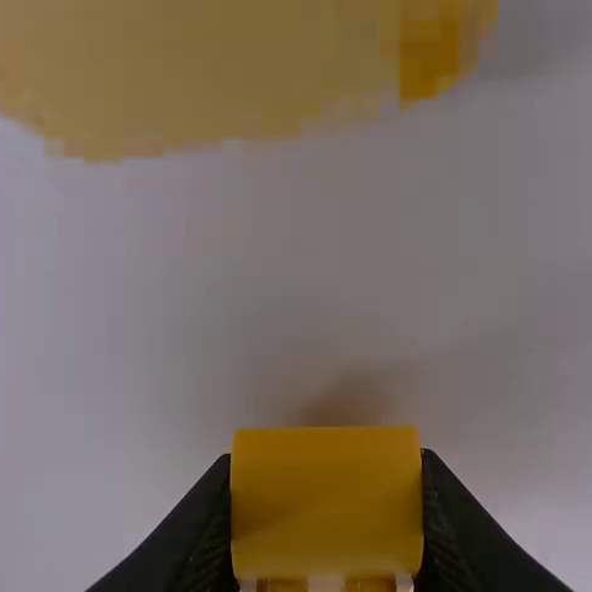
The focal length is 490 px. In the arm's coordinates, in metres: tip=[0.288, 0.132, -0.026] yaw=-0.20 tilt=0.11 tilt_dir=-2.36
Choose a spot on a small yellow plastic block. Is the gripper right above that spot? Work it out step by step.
Small yellow plastic block: at (327, 508)
Spot straight below the gripper: (325, 479)
Error right in the image ≈ 0.001 m
Error up in the image ≈ 0.010 m (measured parallel to the ground, though from here the point appears below the landing spot)
Image right, in the arm's axes = (cos(yaw), sin(yaw)) = (cos(-0.20), sin(-0.20)) = (0.980, -0.199)
Image up, in the arm's axes = (-sin(yaw), cos(yaw)) = (0.199, 0.980)
Move = error right × image right + error up × image up = 0.001 × (0.980, -0.199) + 0.010 × (0.199, 0.980) = (0.003, 0.010) m
Target = tip + move = (0.288, 0.132) + (0.003, 0.010) = (0.291, 0.142) m
Length of the move = √(0.003² + 0.010²) = 0.010 m
Lined up (within 0.02 m)? 0.010 < 0.02, so yes
